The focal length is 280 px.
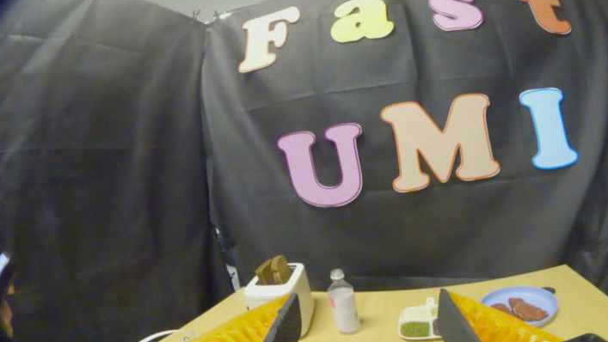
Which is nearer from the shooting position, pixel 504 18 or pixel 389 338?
pixel 389 338

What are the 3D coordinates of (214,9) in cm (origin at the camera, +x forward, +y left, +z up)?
(121.4, 54.2, 98.1)

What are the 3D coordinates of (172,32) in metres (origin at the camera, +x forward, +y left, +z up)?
(1.009, 0.633, 0.700)

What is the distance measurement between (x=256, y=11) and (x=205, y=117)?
0.60 meters

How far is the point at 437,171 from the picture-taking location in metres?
0.79

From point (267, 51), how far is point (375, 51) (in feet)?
1.44

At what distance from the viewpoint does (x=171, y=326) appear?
745 mm

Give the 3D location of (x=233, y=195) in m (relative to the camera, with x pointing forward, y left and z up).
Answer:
(1.091, 0.283, -0.106)

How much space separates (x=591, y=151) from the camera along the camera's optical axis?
0.53 m

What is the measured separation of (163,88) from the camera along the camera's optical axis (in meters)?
0.98

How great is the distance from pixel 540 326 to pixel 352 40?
1.13 m

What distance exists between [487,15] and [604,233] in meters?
0.98

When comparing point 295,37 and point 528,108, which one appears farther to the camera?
point 295,37

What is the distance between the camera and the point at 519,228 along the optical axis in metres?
0.66

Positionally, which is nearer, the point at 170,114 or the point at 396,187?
the point at 396,187

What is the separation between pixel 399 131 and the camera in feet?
2.75

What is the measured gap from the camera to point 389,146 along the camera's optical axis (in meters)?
0.85

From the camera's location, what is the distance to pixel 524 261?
63.3 centimetres

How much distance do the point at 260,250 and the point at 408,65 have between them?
947 mm

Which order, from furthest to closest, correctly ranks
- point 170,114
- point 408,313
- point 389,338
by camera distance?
1. point 170,114
2. point 408,313
3. point 389,338

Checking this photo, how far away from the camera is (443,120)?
0.78 m

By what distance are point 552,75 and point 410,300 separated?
95.0cm

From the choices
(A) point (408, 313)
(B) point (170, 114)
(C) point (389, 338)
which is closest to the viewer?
(C) point (389, 338)
